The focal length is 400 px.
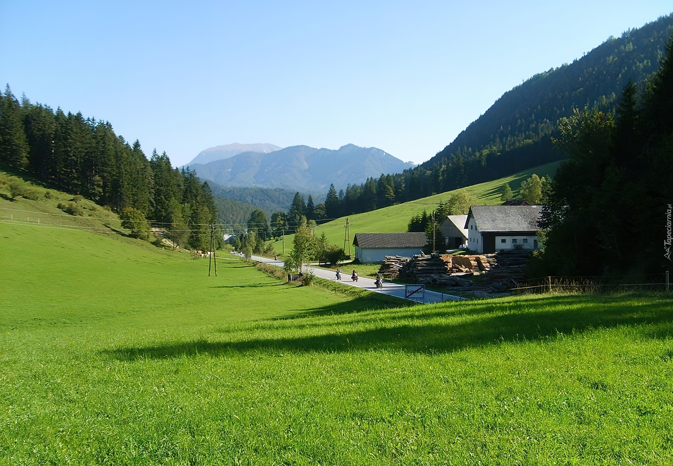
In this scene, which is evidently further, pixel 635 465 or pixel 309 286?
pixel 309 286

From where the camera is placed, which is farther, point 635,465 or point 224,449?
point 224,449

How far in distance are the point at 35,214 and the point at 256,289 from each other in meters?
56.0

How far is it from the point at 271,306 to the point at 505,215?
48328 millimetres

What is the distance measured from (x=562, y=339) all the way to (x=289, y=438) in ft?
25.3

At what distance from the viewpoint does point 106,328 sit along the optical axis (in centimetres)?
2577

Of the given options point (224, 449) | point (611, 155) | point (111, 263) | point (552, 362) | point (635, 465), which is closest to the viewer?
point (635, 465)

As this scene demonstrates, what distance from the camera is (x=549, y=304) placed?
15961mm

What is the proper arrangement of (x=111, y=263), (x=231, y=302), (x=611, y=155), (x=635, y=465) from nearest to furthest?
(x=635, y=465) → (x=611, y=155) → (x=231, y=302) → (x=111, y=263)

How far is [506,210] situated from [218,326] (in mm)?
60937

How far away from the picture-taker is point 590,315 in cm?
1263

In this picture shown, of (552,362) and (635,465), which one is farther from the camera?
(552,362)

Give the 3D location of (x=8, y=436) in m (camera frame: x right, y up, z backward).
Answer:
(-4.83, -3.00, -5.83)

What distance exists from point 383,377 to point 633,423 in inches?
158

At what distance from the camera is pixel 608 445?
4941 mm

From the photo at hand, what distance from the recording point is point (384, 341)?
11.4m

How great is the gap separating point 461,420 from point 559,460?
53.7 inches

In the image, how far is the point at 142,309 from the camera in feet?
119

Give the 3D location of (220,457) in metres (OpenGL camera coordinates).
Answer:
(-1.49, -2.88, -5.09)

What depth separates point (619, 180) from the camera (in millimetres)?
29297

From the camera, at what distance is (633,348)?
873 centimetres

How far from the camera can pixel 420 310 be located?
1842 cm

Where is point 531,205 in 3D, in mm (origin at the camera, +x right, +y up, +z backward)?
(35980, 5034, -72938)
